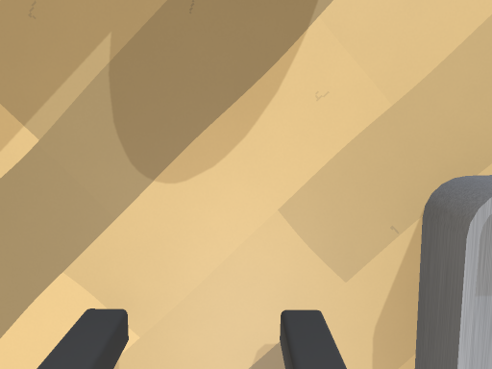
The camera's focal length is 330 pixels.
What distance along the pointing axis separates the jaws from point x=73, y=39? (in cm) Point x=73, y=39 is 1.3 centimeters ahead.
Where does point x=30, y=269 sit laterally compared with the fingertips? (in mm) It's 62 millimeters to the left.
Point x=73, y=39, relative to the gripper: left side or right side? Left!
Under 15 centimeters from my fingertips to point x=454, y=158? yes
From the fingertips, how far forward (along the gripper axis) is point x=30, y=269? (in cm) Around 1.2 centimeters to go.
